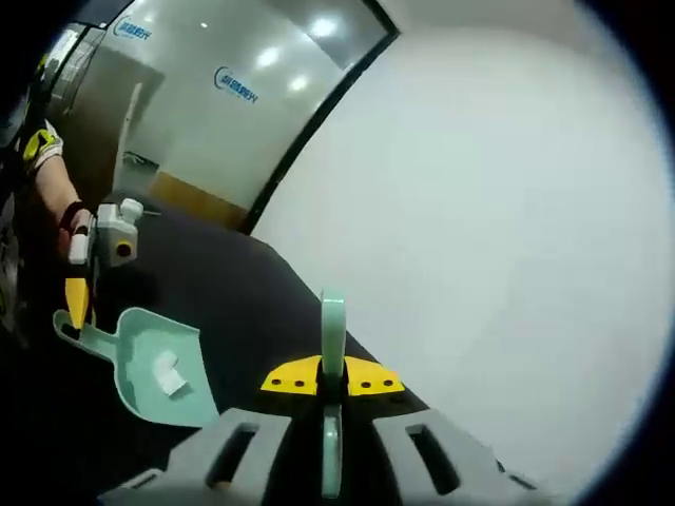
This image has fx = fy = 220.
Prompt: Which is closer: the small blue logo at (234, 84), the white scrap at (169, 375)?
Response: Looks like the white scrap.

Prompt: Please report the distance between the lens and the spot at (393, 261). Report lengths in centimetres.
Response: Roughly 59.4 cm from the viewpoint.

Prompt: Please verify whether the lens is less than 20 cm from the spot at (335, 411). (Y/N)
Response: Y

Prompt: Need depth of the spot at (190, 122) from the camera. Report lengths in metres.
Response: 0.674 m.

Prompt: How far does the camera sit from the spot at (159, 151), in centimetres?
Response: 65.5 cm or so.

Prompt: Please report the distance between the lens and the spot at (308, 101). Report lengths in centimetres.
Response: 93.1 cm, roughly.

